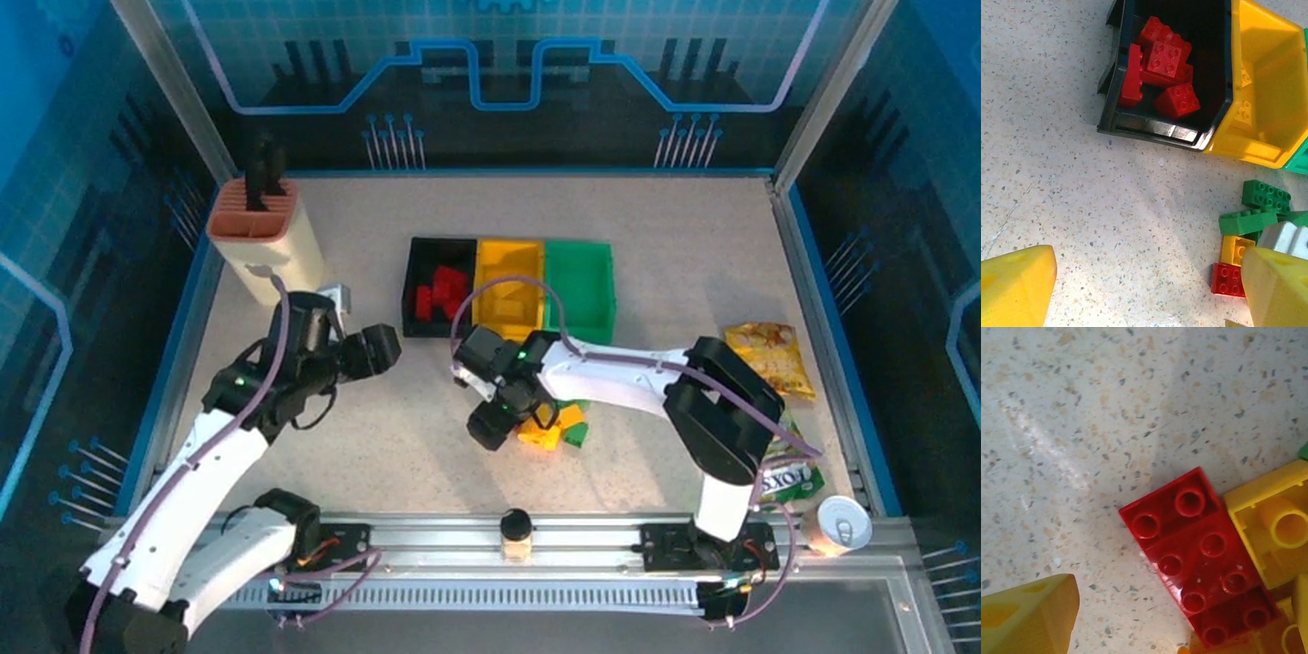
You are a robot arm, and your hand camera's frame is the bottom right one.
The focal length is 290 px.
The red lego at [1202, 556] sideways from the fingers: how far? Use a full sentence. Relative to the jaws, the side-to-side position of the red lego at [1202, 556] is 0.6 cm to the right.
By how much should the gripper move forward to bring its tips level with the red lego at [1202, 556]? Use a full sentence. Ignoring sideways offset, the red lego at [1202, 556] is ahead of the fingertips along the approach axis by 0.7 cm.
